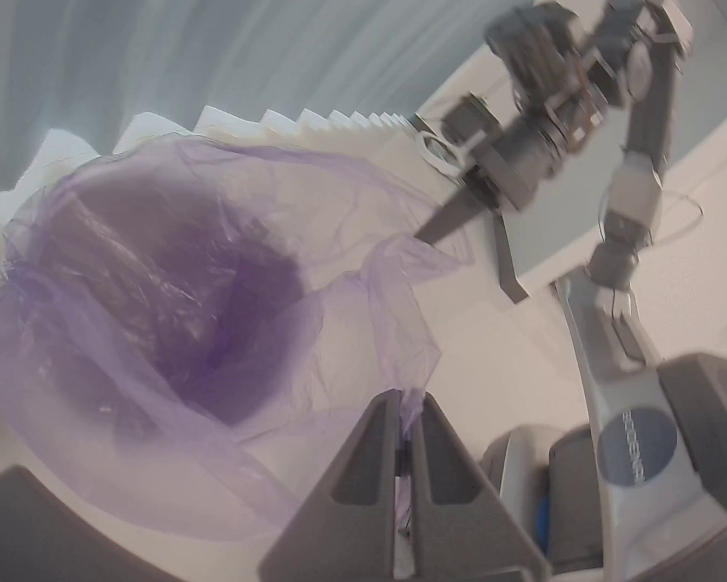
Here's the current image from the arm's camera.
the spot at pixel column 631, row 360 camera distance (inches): 10
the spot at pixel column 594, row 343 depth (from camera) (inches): 12
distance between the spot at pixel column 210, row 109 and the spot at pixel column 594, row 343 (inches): 34
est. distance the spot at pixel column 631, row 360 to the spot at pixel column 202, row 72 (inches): 34
